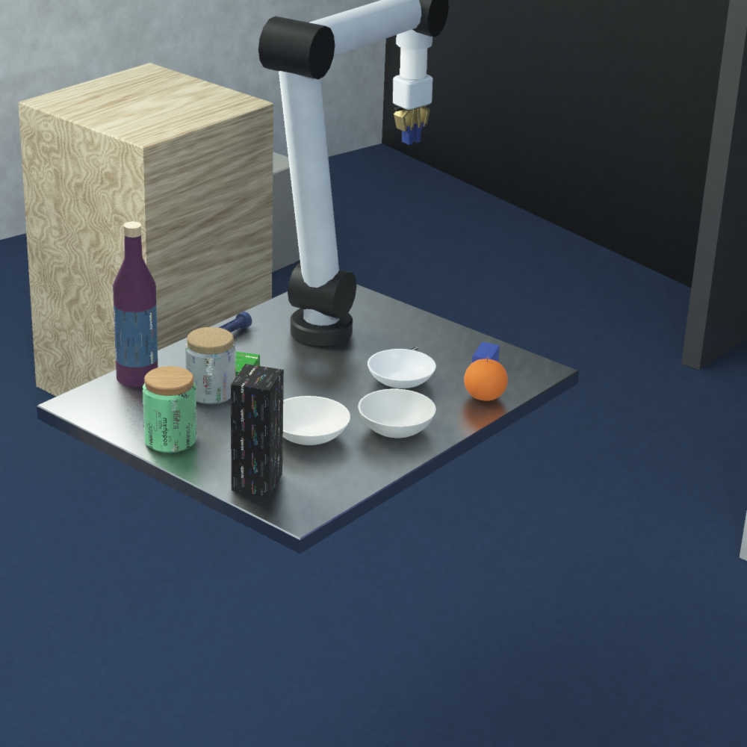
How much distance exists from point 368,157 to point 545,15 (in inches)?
40.43

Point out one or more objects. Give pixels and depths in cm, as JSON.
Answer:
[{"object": "bowl", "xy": [313, 420], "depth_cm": 306.5}, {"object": "jar", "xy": [211, 363], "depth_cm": 307.2}]

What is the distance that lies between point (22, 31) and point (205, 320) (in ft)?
4.764

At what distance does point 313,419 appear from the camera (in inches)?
120.71

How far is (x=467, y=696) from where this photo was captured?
374.8 cm

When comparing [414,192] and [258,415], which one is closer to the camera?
[258,415]

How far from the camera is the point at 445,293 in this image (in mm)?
5526

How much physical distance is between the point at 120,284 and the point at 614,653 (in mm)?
1499

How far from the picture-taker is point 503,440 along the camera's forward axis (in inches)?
185.94

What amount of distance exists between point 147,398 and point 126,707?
1.010 m

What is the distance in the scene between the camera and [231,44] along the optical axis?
19.893 ft

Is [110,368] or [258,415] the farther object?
[110,368]

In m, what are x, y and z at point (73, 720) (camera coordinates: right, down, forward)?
(-0.623, 0.720, 3.633)

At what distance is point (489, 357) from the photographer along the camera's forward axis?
3.238 meters

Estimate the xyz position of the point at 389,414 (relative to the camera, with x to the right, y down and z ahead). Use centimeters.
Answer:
(2.8, 7.2, 309.2)

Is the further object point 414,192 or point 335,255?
point 414,192

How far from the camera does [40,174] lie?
14.909 ft

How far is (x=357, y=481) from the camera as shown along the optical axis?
2.903m
